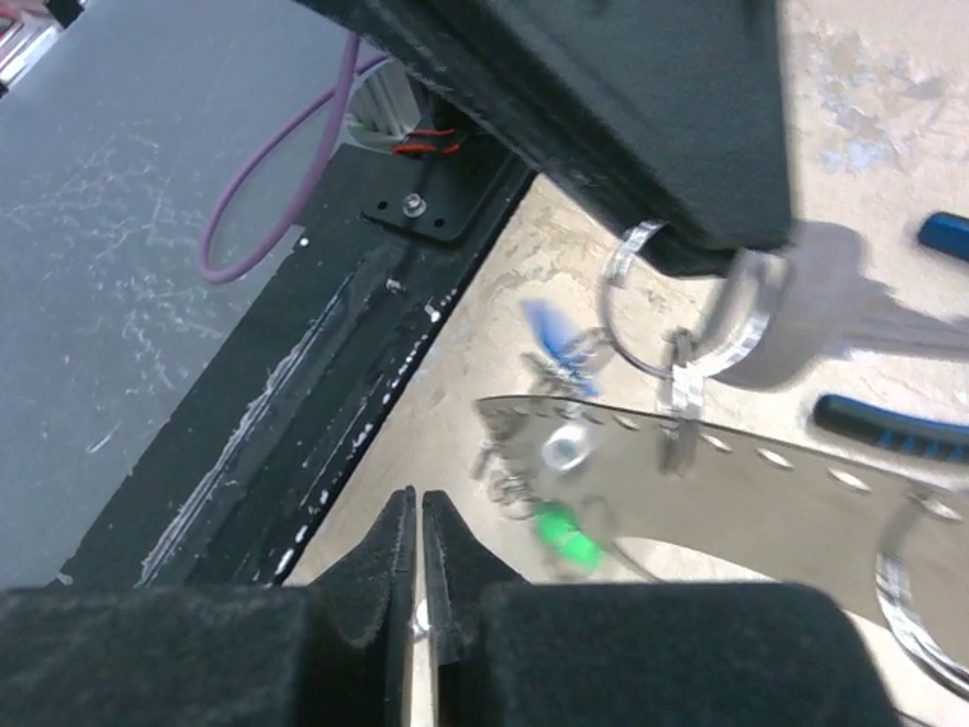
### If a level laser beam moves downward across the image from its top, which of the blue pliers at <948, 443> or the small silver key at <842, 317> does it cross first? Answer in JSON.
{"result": "the small silver key"}

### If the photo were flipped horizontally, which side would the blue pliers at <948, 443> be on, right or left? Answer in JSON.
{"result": "left"}

